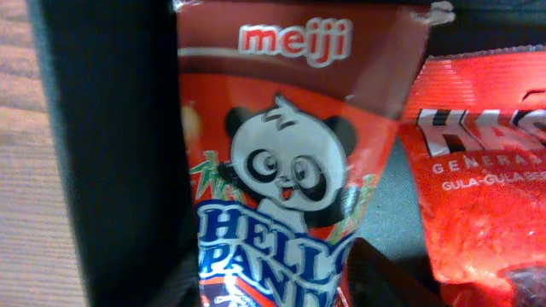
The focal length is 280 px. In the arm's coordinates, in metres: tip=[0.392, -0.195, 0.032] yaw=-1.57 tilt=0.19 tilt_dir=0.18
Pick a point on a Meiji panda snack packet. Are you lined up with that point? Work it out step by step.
Meiji panda snack packet: at (313, 93)
Going straight down, the gripper lands at: (272, 251)
Gap right in the picture ≈ 0.010 m
Gap up in the picture ≈ 0.055 m
Picture right, in the arm's axes = (cos(yaw), sin(yaw)) = (cos(-1.57), sin(-1.57)) = (0.001, -1.000)
Picture up, in the arm's axes = (-sin(yaw), cos(yaw)) = (1.000, 0.001)
Move = gap right × picture right + gap up × picture up = 0.010 × (0.001, -1.000) + 0.055 × (1.000, 0.001) = (0.055, -0.010) m
New position = tip + move = (0.392, -0.195) + (0.055, -0.010) = (0.447, -0.205) m
Length of the move = √(0.055² + (-0.010)²) = 0.056 m
Lined up (within 0.02 m)? 0.056 ≥ 0.02, so no
